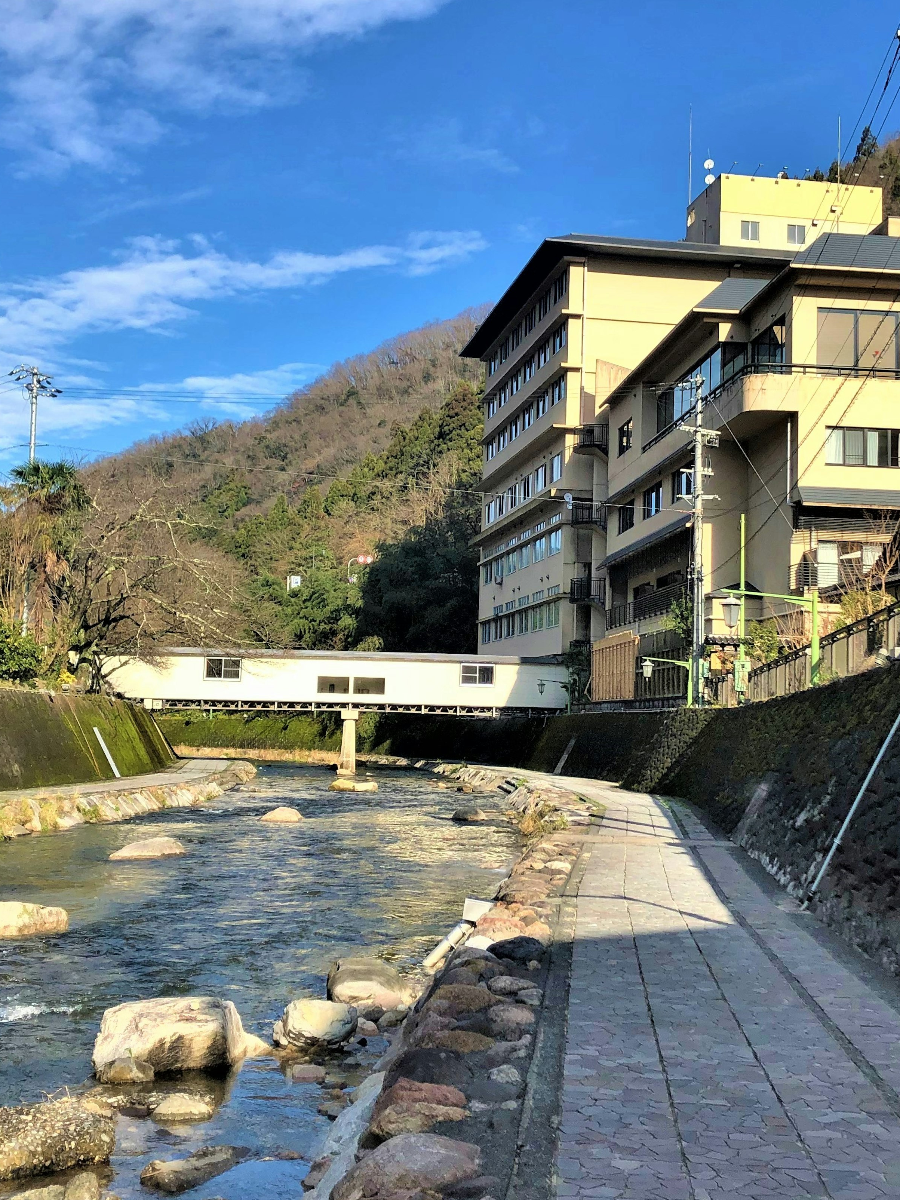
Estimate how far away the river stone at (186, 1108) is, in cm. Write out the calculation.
Endpoints: (150, 1108), (214, 1108)
Real span ≈ 40.0 cm
Span in the image = 214 − 150 = 64 px
Focal length ≈ 1320 px
Depth = focal length × real span ÷ span in the image = 1320 × 40.0 ÷ 64 = 825.0 cm
